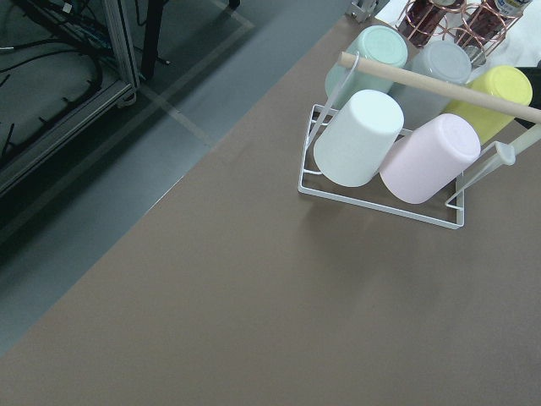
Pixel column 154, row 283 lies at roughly 43.3 centimetres from the camera.
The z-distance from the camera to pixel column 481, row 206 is 55.5 centimetres.
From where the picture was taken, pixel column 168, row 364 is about 40.8 centimetres away.
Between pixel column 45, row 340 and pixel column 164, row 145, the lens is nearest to pixel column 45, row 340.
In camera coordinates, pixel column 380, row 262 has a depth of 49.5 centimetres.
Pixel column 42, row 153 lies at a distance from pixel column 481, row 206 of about 118.0 centimetres.
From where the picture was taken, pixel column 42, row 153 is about 118.4 centimetres away.
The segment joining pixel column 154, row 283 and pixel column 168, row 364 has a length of 8.5 centimetres.
